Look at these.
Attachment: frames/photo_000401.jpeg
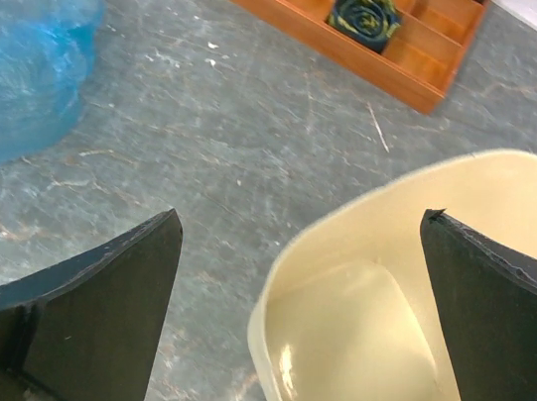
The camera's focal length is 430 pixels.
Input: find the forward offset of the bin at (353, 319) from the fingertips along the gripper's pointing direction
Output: The bin at (353, 319) is 7.9 centimeters ahead.
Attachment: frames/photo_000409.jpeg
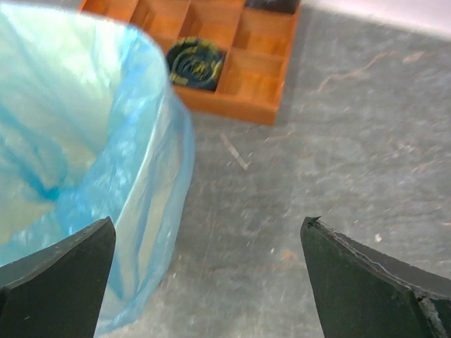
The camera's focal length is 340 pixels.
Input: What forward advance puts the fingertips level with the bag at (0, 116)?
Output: That'd be 16.0 centimeters.
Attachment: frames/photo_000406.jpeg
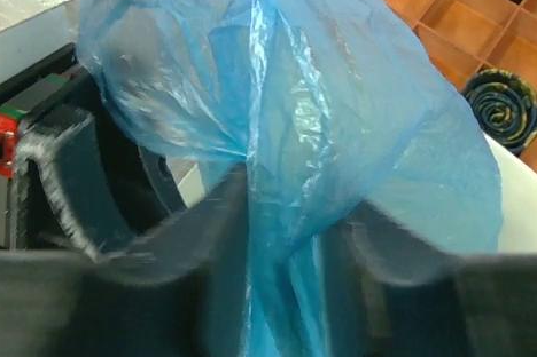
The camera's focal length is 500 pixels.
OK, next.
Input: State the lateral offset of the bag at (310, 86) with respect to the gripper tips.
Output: It's 0.7 centimeters to the right.
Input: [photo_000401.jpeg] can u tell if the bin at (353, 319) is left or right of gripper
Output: Right, as far as I can tell.
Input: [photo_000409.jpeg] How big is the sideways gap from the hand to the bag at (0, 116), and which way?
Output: Approximately 19.0 centimeters to the left.
